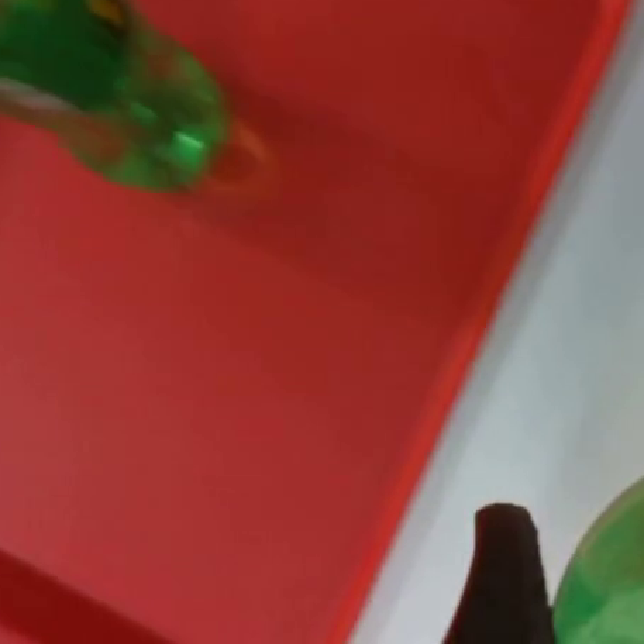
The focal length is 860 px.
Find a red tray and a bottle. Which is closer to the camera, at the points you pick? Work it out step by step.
Red tray: at (207, 405), depth ≈ 35.9 cm
Bottle: at (66, 59), depth ≈ 26.2 cm
Comparison: 26.2 < 35.9
Closer to the camera: bottle
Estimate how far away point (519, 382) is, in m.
0.347
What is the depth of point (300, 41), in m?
0.364
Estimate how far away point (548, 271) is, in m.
0.349
